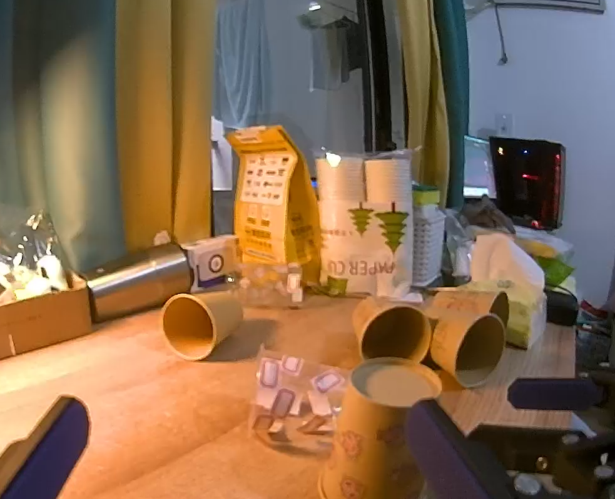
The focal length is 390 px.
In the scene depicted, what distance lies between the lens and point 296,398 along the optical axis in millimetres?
252

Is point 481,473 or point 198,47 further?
point 198,47

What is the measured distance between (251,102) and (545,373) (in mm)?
1579

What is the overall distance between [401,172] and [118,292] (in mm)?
440

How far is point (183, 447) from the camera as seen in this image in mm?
245

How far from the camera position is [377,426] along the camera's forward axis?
0.179 meters

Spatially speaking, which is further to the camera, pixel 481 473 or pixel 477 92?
pixel 477 92

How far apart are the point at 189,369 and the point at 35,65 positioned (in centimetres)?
47.5

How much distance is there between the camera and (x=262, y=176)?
0.631 m

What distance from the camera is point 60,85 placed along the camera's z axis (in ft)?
1.319

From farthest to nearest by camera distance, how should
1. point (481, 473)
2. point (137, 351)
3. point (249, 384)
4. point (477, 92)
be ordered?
point (477, 92) → point (137, 351) → point (249, 384) → point (481, 473)

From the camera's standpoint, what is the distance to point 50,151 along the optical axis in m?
0.429

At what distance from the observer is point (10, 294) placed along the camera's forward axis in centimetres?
34.8

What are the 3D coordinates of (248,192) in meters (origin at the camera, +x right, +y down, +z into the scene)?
(-0.099, -0.099, 0.656)

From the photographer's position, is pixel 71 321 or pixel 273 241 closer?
pixel 71 321

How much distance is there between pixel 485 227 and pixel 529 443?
24.30 inches

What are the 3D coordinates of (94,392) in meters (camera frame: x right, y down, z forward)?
(-0.196, 0.132, 0.301)

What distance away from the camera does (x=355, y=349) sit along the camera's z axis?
1.403ft

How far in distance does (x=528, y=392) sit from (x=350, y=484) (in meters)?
0.118

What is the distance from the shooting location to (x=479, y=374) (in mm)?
356

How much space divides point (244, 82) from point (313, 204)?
4.125 feet

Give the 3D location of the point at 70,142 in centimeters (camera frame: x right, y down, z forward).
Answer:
(-30.7, -15.3, 43.0)

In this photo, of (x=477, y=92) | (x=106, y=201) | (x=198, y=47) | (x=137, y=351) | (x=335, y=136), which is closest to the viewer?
(x=137, y=351)
